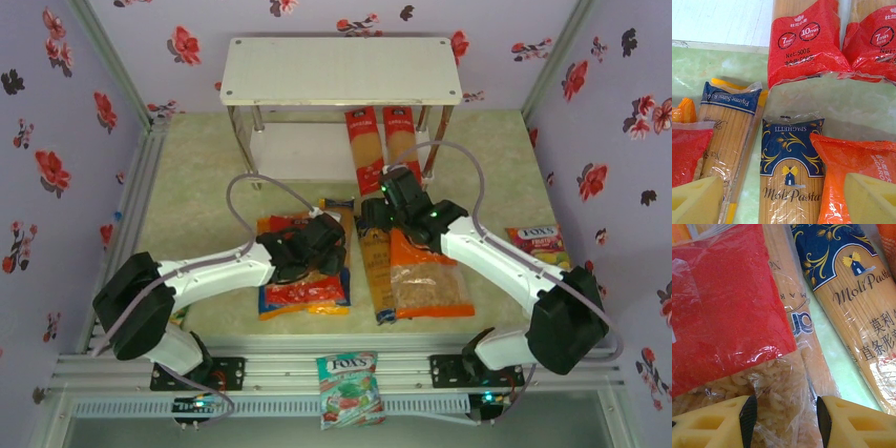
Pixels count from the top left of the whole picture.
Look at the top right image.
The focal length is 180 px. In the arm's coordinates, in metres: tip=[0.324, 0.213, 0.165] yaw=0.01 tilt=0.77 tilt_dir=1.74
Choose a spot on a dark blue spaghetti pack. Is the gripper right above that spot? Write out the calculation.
Dark blue spaghetti pack: at (790, 186)
Where the gripper would land: (800, 178)
Gap right in the image ≈ -0.012 m
Gap up in the image ≈ -0.009 m
Image right, in the arm's axes = (cos(yaw), sin(yaw)) = (cos(0.01), sin(0.01)) = (1.000, 0.010)
Image up, in the arm's axes = (-sin(yaw), cos(yaw)) = (-0.010, 1.000)
Move = gap right · image right + gap up · image up = -0.012 · (1.000, 0.010) + (-0.009) · (-0.010, 1.000) = (-0.012, -0.009) m
Target = tip + move = (0.324, 0.213) + (-0.012, -0.009) = (0.312, 0.204) m
Distance to move = √((-0.012)² + (-0.009)²) = 0.015 m
Lined up (within 0.02 m)? 0.015 < 0.02, so yes
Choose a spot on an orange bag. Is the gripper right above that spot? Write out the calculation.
Orange bag: at (882, 163)
Where the gripper would land: (800, 178)
Gap right in the image ≈ 0.084 m
Gap up in the image ≈ 0.012 m
Image right, in the arm's axes = (cos(yaw), sin(yaw)) = (cos(0.01), sin(0.01)) = (1.000, 0.010)
Image up, in the arm's axes = (-sin(yaw), cos(yaw)) = (-0.010, 1.000)
Move = gap right · image right + gap up · image up = 0.084 · (1.000, 0.010) + 0.012 · (-0.010, 1.000) = (0.084, 0.013) m
Target = tip + move = (0.324, 0.213) + (0.084, 0.013) = (0.408, 0.226) m
Distance to move = √(0.084² + 0.013²) = 0.085 m
Lined up (within 0.02 m)? 0.085 ≥ 0.02, so no
